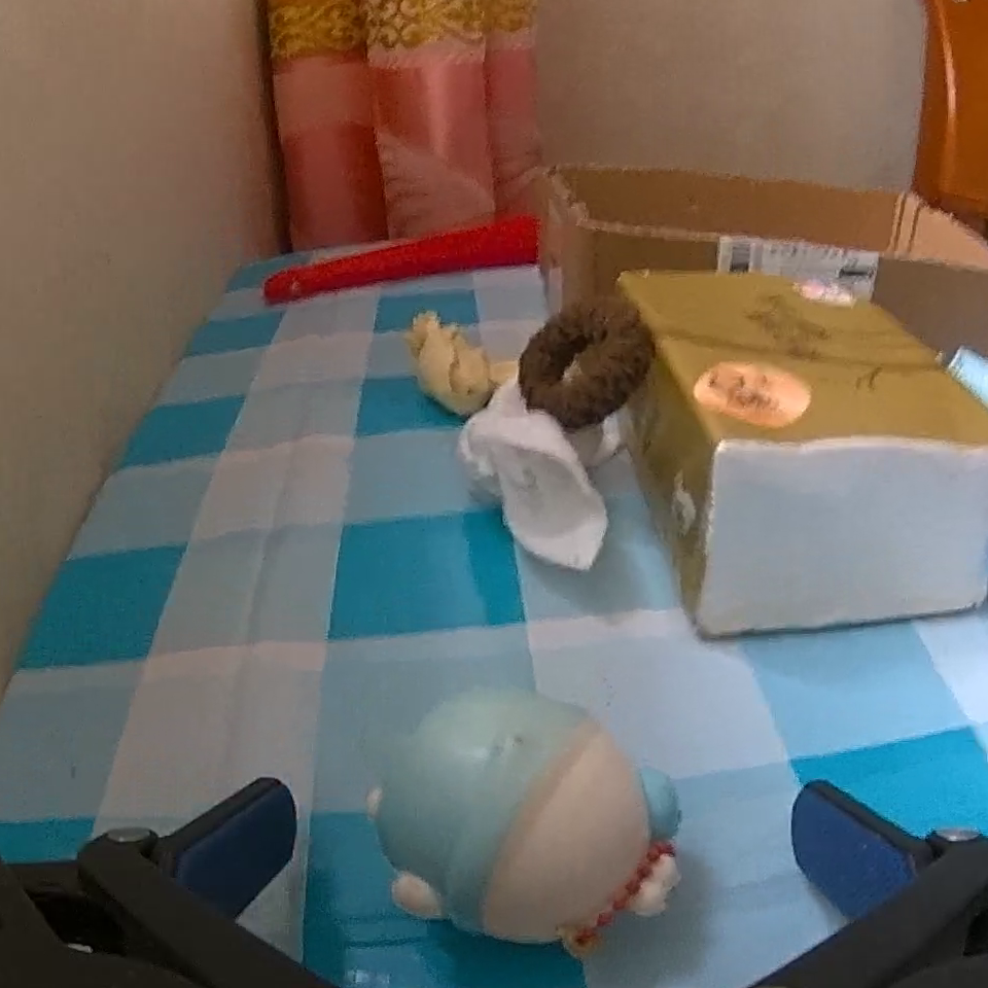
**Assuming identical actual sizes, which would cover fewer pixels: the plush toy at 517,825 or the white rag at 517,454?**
The white rag.

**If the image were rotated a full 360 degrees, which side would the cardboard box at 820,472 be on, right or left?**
Right.

